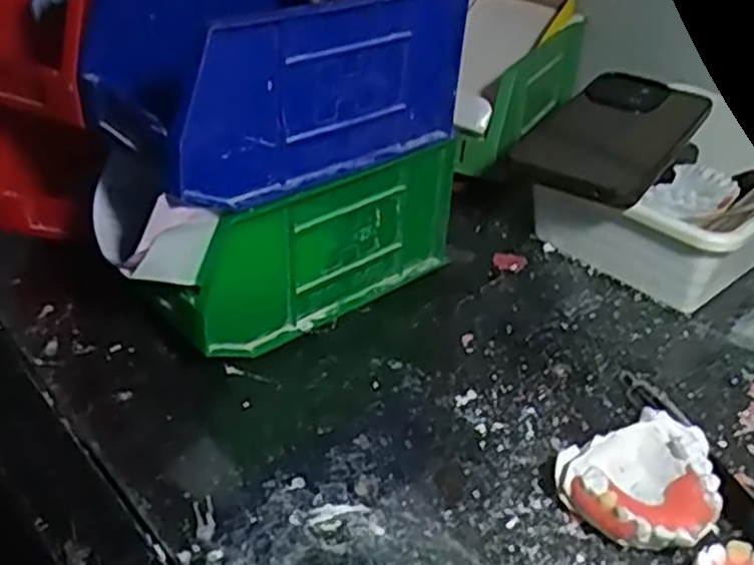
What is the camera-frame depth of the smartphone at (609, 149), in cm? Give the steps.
Edges: (509, 167), (711, 103)
Physical size parallel to the image plane ≈ 13.3 cm
Size in the image = √((711 - 509)² + (167 - 103)²) = 212 px
Focal length ≈ 810 px
Distance from the camera = focal length · physical size / size in the image = 810 · 13.3 / 212 = 50.8 cm
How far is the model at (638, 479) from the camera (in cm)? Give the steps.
Edges: (554, 480), (720, 480)
Physical size parallel to the image plane ≈ 6.9 cm
Size in the image = 720 - 554 = 166 px
Distance from the camera = focal length · physical size / size in the image = 810 · 6.9 / 166 = 33.7 cm
